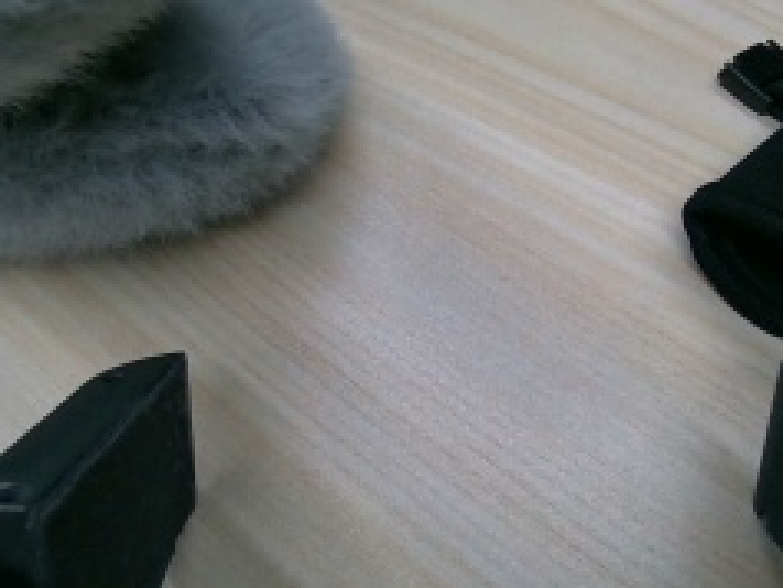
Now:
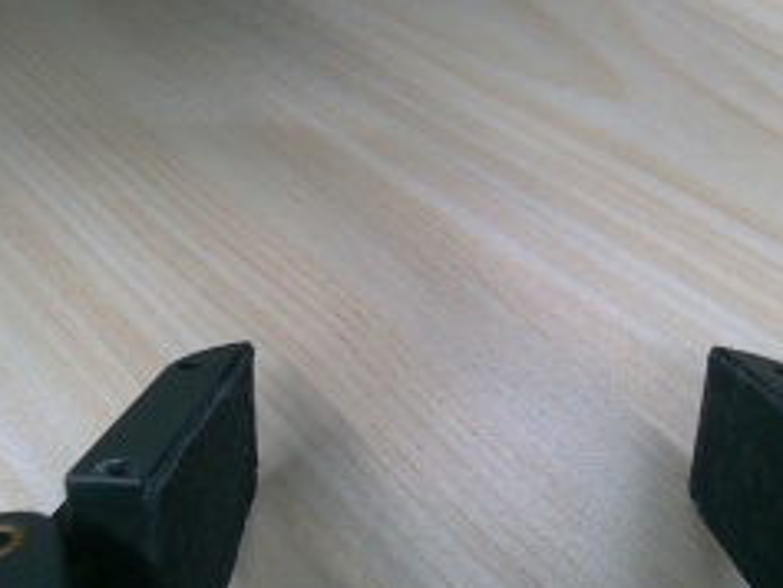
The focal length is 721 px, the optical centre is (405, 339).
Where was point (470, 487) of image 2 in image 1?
[287, 300]
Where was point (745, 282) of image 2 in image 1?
[540, 118]
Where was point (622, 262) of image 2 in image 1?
[431, 110]
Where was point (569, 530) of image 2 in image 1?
[374, 327]
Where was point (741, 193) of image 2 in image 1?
[542, 46]
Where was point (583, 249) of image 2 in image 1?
[396, 102]
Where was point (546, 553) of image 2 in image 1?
[352, 346]
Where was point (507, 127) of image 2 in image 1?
[331, 5]
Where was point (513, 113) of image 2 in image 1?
out of view
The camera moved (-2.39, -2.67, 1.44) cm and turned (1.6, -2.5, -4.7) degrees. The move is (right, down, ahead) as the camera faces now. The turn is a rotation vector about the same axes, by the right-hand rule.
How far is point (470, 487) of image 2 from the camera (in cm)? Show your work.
In image 1: (287, 300)
Lens distortion: small
Without the rotation = (287, 300) rotated by (-1.6, 2.5, 4.7) degrees = (322, 312)
Shift in y = 312 - 487 = -175 px
Pixels from centre = 312 - 339 = -27 px
Depth = (focal length * move down - pixels from centre * move ahead) / shift = (721 * (-2.67) - (-27) * 1.44) / (-175) = (-1925.07 - (-38.88)) / (-175) = -1886.19 / (-175) = 10.8 cm
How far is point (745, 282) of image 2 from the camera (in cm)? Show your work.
In image 1: (540, 118)
Lens distortion: small
Without the rotation = (540, 118) rotated by (-1.6, 2.5, 4.7) degrees = (589, 151)
Shift in x = 589 - 745 = -156 px
Pixels from centre = 589 - 405 = 184 px
Depth = (focal length * move right - pixels from centre * move ahead) / shift = (721 * (-2.39) - 184 * 1.44) / (-156) = (-1723.19 - 264.96) / (-156) = -1988.15 / (-156) = 12.7 cm
